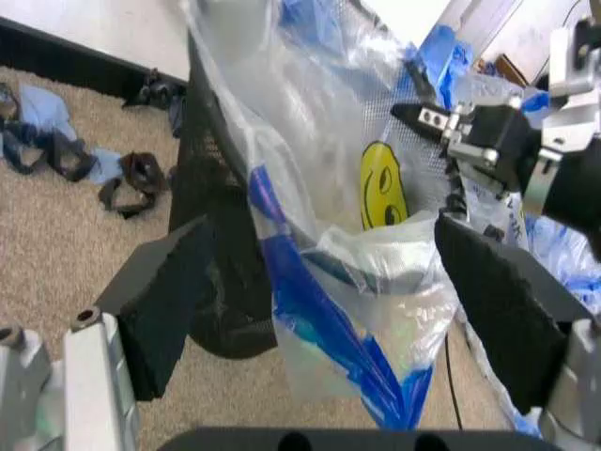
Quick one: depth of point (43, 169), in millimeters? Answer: 364
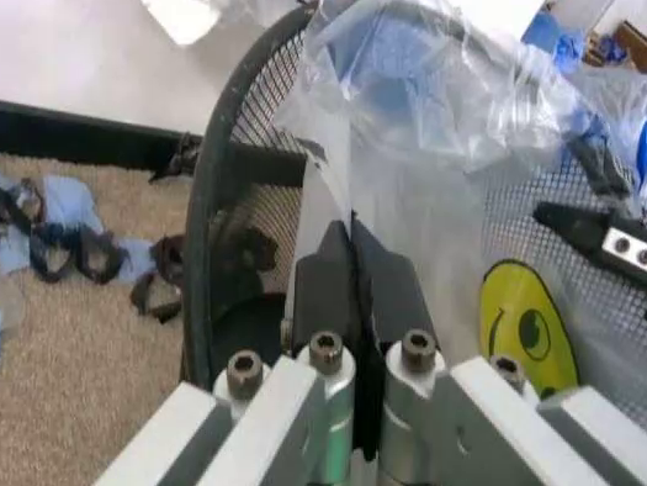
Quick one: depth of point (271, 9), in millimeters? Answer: 404
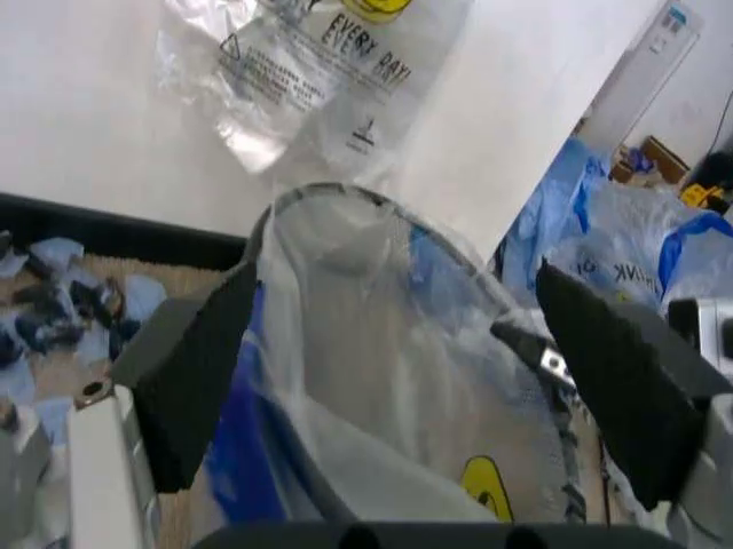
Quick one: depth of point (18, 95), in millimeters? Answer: 357
